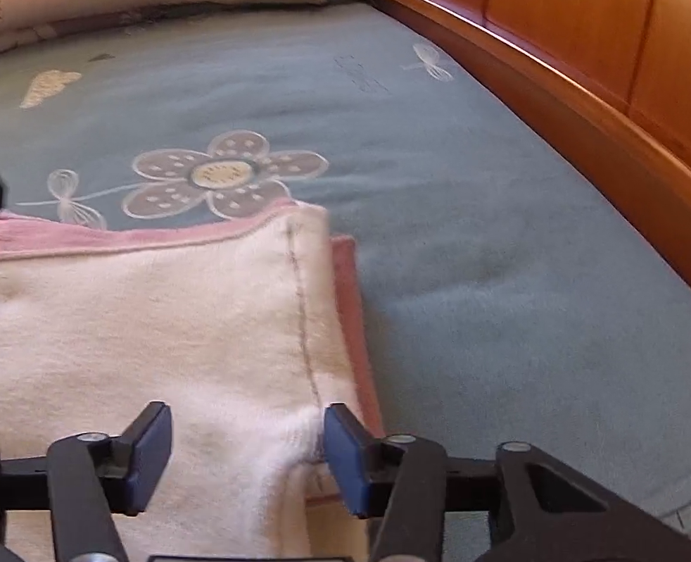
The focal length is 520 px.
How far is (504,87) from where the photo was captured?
0.532 meters

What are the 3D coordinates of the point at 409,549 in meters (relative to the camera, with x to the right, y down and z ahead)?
(0.009, 0.035, 0.062)

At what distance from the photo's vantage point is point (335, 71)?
0.577 m

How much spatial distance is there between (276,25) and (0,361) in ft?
2.328

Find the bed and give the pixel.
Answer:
[515,262]

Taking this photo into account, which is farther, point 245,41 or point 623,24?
point 245,41

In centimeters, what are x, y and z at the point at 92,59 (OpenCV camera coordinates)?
(-35.2, -32.6, 64.7)

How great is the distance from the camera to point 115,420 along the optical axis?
17.7 centimetres

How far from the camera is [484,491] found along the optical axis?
89 mm

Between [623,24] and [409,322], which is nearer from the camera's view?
[409,322]

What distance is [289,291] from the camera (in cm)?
21.8

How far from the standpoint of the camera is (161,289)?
23.4 centimetres

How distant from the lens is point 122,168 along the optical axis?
412 millimetres

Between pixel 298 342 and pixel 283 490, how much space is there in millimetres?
66

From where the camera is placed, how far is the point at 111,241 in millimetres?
269

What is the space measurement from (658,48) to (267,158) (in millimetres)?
336

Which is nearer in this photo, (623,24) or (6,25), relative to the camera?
(623,24)

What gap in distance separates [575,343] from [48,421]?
0.264 meters
